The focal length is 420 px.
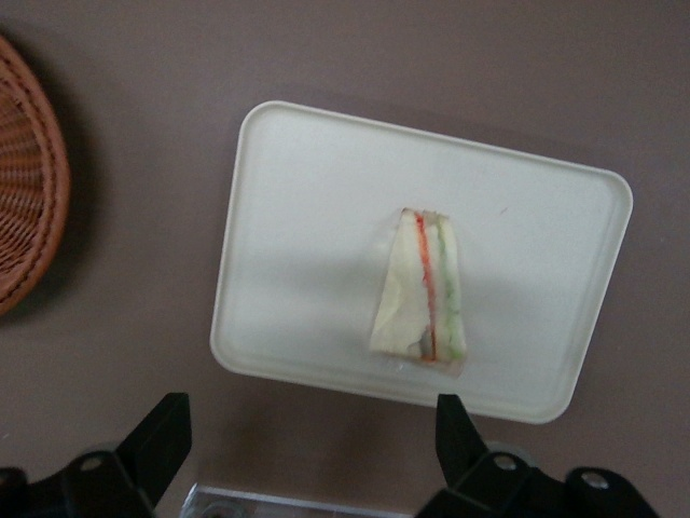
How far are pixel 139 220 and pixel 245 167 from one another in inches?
4.50

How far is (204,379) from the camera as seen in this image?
1.414 ft

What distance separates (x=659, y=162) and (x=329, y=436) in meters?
0.424

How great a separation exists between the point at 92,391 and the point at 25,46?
1.078ft

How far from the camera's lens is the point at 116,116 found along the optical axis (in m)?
0.379

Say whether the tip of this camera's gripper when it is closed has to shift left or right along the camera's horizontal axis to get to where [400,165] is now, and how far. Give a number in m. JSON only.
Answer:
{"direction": "right", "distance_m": 0.061}

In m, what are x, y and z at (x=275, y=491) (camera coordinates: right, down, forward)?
(-0.080, 0.249, 0.457)

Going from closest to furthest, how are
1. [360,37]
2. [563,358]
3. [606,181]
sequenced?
[360,37]
[606,181]
[563,358]

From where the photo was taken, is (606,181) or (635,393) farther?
(635,393)

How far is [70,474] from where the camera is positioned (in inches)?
3.93

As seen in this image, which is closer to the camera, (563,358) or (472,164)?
(472,164)

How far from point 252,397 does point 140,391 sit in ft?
0.382

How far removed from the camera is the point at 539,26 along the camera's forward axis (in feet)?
1.213

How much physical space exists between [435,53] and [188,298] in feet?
1.074

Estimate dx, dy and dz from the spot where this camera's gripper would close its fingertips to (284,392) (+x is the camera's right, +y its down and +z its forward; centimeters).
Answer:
(-5.4, 8.0, 27.1)

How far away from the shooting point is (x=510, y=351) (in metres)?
0.426

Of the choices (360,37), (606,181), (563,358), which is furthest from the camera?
(563,358)

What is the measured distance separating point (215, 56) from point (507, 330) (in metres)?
0.380

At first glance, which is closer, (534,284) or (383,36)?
(383,36)

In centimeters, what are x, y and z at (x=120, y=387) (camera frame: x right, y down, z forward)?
(-23.6, 12.8, 43.1)

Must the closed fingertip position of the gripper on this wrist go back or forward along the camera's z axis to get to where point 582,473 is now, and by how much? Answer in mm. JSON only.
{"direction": "back", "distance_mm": 66}

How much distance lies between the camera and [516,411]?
43.8 cm

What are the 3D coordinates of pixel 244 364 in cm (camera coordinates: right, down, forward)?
(-10.6, 10.1, 42.5)

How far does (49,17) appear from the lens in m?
0.362

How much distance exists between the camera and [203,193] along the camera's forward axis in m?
0.395

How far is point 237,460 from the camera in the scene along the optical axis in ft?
1.474

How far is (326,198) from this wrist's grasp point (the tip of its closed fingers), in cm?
25.9
